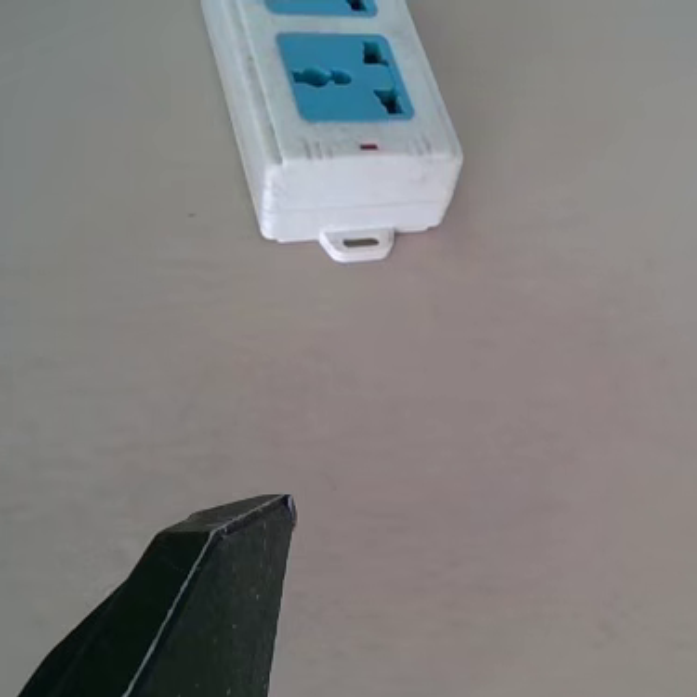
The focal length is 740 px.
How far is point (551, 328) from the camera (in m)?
0.257
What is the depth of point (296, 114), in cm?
20.6
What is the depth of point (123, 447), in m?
0.198
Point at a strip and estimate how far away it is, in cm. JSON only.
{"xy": [331, 105], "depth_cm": 21.1}
